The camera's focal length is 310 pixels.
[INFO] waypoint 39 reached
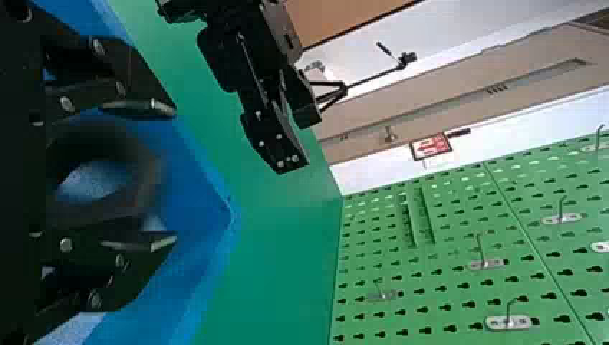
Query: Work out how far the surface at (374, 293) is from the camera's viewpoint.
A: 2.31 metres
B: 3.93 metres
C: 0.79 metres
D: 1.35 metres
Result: C
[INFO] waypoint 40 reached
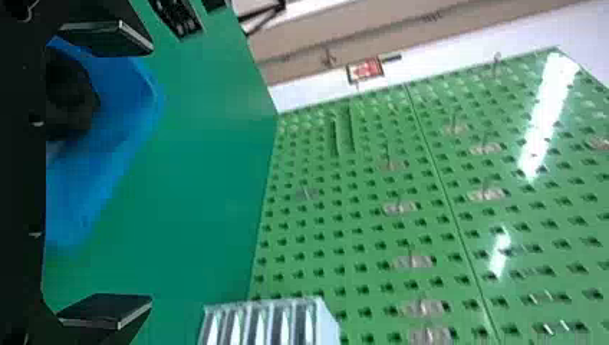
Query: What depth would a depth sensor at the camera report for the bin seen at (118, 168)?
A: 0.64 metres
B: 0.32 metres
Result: B
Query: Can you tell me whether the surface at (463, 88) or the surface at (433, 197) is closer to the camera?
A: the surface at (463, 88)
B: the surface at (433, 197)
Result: B
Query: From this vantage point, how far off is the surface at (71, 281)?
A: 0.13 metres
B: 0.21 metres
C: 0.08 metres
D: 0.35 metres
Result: D
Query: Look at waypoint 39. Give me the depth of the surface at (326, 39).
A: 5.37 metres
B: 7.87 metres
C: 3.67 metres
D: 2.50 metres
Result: D
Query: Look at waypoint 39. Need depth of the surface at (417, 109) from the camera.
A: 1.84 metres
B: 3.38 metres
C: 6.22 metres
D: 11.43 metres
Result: A
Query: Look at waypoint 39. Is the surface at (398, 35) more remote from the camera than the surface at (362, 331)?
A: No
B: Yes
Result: B
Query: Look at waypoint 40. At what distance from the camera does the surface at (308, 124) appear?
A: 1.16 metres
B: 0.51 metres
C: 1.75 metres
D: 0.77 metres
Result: A
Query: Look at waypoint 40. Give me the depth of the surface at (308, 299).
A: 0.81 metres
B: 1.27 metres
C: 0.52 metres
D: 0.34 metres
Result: C
